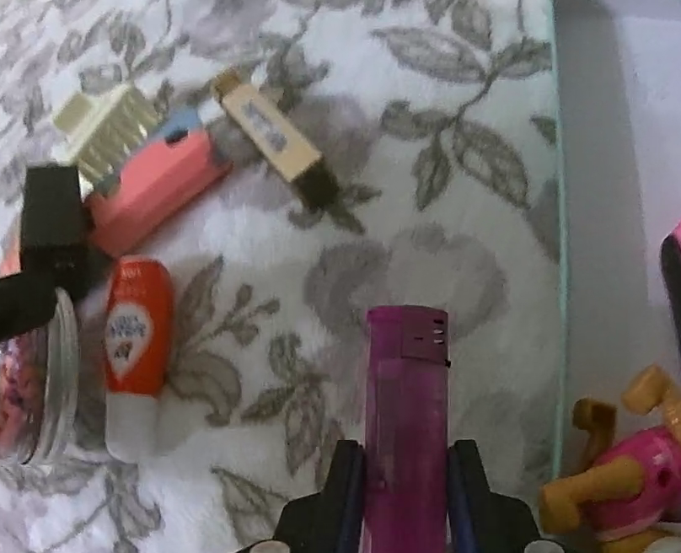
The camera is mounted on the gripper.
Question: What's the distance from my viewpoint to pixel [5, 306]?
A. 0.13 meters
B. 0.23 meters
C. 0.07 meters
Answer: A. 0.13 meters

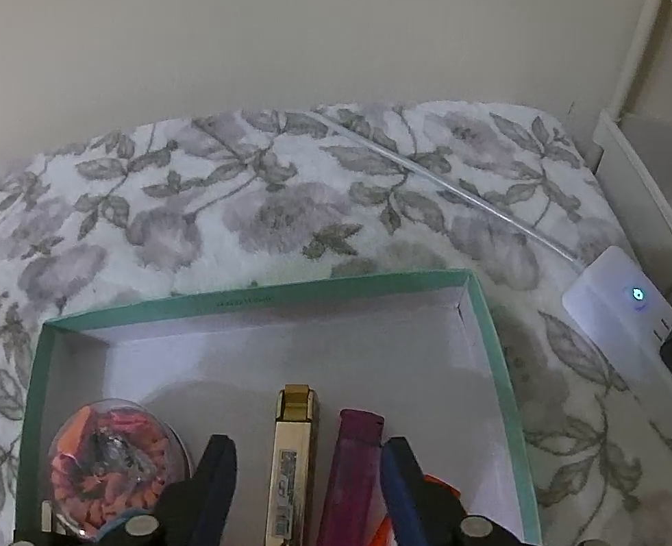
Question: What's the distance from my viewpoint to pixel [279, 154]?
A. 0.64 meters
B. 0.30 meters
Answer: B. 0.30 meters

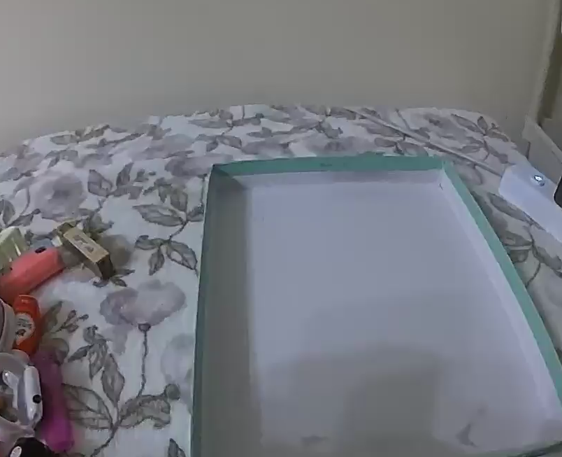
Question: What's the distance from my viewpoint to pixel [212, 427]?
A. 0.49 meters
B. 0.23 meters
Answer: B. 0.23 meters

